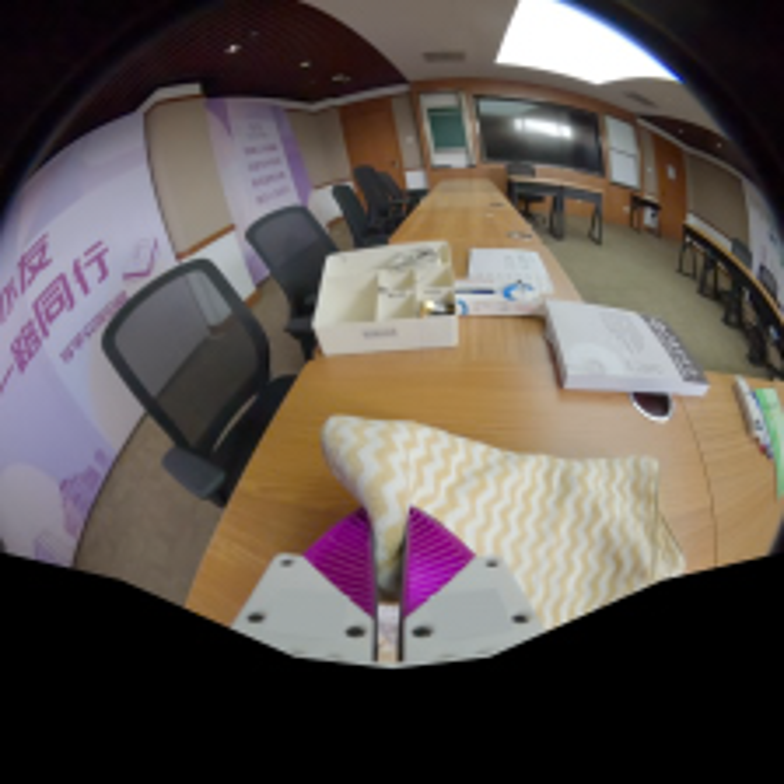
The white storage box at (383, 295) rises 10.9 cm from the table.
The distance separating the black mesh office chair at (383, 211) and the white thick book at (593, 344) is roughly 221.8 cm.
